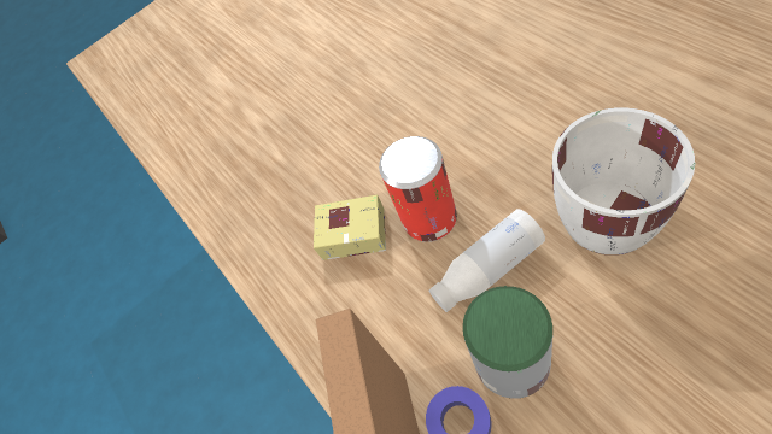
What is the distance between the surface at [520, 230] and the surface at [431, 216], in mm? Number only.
95
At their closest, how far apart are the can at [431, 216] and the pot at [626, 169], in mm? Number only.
106
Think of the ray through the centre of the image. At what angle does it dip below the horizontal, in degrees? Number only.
56
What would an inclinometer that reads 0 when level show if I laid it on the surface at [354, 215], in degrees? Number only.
0
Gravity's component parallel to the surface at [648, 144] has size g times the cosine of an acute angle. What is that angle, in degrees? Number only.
4
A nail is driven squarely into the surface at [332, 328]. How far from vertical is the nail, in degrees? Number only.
0
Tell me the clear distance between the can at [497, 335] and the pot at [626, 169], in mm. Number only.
97
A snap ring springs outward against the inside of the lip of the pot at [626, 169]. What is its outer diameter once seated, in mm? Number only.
113
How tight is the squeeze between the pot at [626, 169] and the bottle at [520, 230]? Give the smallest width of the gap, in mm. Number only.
23
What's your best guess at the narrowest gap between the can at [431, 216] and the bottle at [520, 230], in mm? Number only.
41
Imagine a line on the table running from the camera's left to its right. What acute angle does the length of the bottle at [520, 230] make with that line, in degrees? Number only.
36
